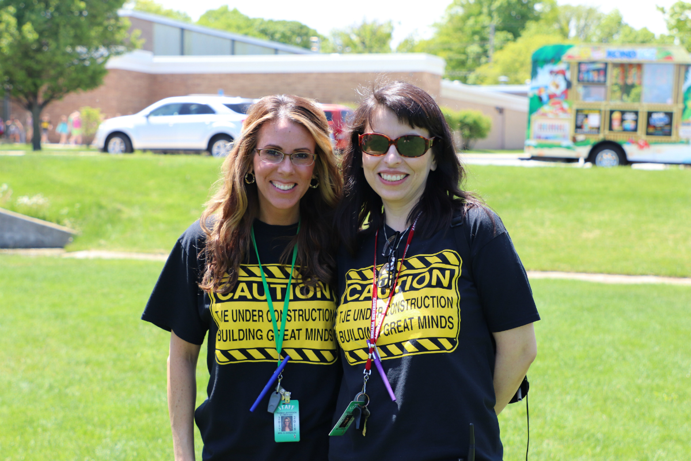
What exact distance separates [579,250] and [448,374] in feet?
31.3

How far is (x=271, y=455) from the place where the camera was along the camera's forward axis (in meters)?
2.27

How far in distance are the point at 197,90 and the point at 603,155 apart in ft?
59.7

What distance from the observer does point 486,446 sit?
202 centimetres

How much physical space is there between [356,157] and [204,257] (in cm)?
74

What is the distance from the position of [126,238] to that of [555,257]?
26.4 feet

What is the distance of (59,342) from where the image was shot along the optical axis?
6242 mm

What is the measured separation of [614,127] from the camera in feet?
51.4

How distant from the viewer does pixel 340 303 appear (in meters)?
2.31

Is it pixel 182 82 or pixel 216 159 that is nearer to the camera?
pixel 216 159

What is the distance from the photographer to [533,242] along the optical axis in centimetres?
1112

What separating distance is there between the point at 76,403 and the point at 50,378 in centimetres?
66

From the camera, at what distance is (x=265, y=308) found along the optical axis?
233cm

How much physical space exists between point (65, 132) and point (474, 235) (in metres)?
29.9

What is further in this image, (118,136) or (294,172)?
(118,136)

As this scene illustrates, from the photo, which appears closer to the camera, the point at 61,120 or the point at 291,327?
the point at 291,327

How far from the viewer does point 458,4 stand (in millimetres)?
74625

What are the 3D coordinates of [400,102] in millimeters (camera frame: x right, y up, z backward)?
(197, 460, -2236)

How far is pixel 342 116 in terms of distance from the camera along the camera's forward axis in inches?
125

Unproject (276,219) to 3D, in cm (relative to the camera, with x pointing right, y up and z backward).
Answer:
(-28, 4, -254)

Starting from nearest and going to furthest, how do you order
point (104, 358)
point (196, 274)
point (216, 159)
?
point (196, 274), point (104, 358), point (216, 159)

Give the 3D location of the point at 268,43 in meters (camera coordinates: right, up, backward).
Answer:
(-5.45, 13.24, -44.16)

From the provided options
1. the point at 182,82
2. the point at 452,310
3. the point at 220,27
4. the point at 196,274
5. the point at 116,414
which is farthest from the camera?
the point at 220,27
